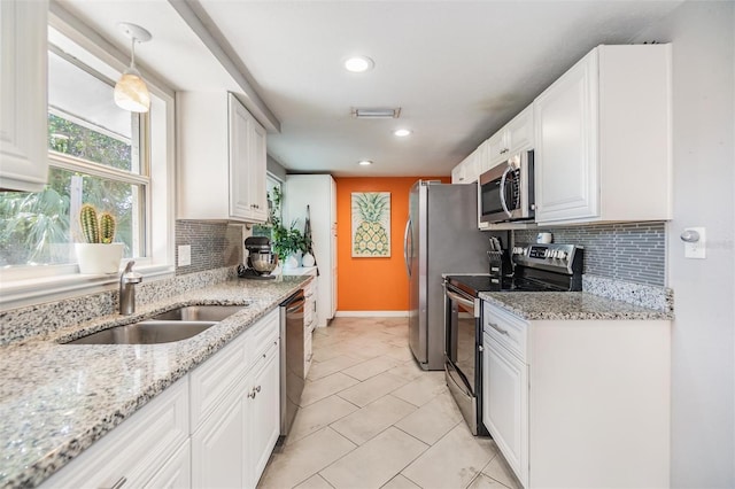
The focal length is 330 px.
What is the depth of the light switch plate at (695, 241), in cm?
133.0
